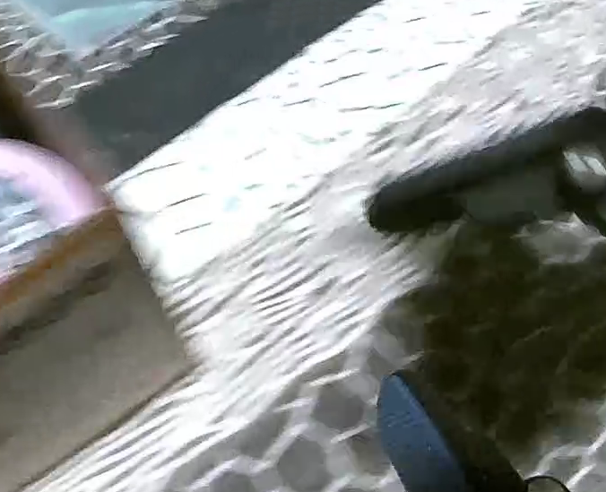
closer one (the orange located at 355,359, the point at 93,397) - Not in this picture
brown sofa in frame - False
